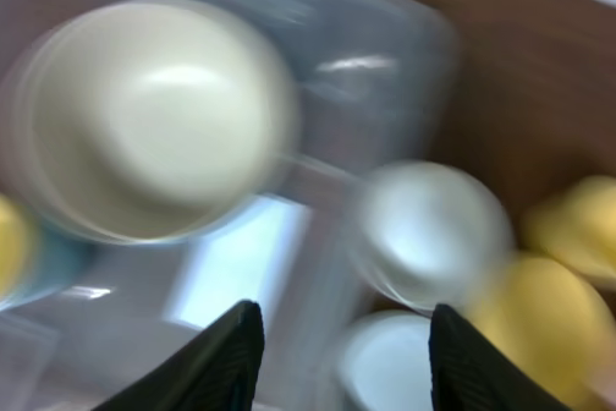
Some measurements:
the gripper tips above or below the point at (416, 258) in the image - below
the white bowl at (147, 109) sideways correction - left 16 centimetres
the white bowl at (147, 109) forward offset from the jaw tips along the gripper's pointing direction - 25 centimetres
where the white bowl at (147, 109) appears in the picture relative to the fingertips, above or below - above
